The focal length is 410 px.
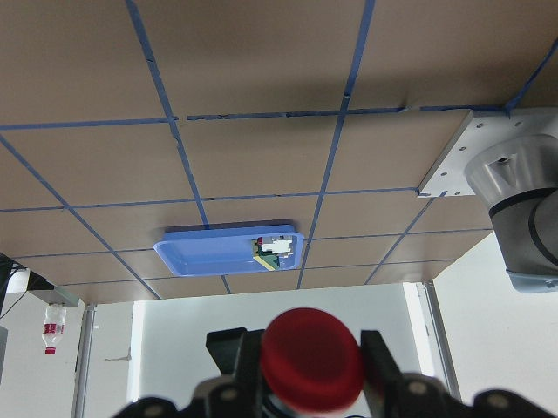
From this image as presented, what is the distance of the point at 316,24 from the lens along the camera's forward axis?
1.431 ft

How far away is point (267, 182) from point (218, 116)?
7.96 inches

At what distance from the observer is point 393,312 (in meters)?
2.569

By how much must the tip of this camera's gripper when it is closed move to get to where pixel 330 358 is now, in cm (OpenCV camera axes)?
(0.5, -0.5, -1.8)

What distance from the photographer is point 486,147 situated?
0.669 metres

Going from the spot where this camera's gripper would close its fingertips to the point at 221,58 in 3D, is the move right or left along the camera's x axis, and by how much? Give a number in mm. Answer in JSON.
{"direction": "left", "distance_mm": 81}

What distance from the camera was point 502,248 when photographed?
649mm

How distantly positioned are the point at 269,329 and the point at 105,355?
262.5 centimetres

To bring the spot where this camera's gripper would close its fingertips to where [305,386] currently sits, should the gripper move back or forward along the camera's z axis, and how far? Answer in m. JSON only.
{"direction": "back", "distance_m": 0.028}

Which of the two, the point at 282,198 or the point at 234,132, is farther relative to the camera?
the point at 282,198

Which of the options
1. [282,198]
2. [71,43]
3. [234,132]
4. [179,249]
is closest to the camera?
[71,43]

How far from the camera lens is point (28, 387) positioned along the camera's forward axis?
2.339m

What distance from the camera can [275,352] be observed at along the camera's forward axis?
0.141 m

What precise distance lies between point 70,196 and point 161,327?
1.973 m

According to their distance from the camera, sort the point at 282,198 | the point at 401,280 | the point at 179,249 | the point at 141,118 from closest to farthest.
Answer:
1. the point at 141,118
2. the point at 282,198
3. the point at 179,249
4. the point at 401,280

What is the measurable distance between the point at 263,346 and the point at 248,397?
0.108 ft

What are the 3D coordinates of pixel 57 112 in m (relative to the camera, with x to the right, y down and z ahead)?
(-0.288, -0.125, 0.523)

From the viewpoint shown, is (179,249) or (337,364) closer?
(337,364)

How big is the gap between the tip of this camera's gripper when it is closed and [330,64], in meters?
0.406

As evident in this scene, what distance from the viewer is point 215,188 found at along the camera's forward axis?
0.737 m

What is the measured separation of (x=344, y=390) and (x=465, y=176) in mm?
689

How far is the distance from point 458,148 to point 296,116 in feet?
0.938

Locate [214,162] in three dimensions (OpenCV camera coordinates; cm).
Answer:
(-10.7, -7.6, 66.0)

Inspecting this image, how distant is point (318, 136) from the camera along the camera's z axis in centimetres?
62.0

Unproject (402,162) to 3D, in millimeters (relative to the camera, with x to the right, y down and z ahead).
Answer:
(213, -82, 711)

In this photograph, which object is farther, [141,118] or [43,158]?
[43,158]

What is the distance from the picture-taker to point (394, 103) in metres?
0.564
